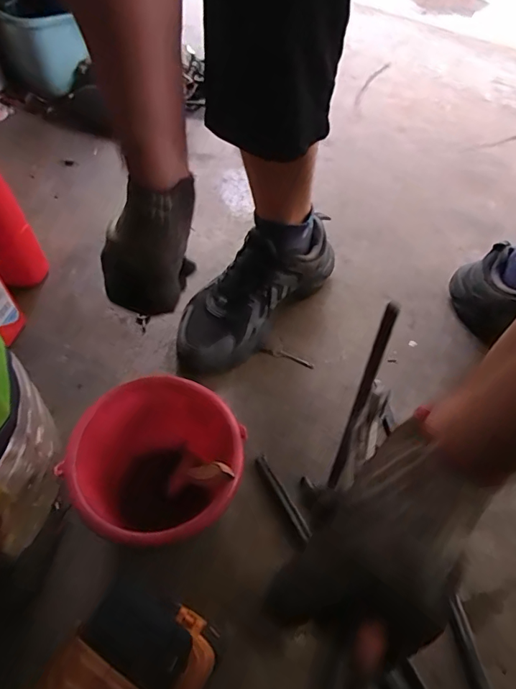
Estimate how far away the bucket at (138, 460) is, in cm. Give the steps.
Edges: (58, 464), (243, 464)
Real size ≈ 18.1 cm
Size in the image = 243 - 58 = 185 px
Focal length ≈ 450 px
Depth = focal length × real size / size in the image = 450 × 18.1 / 185 = 44.0 cm
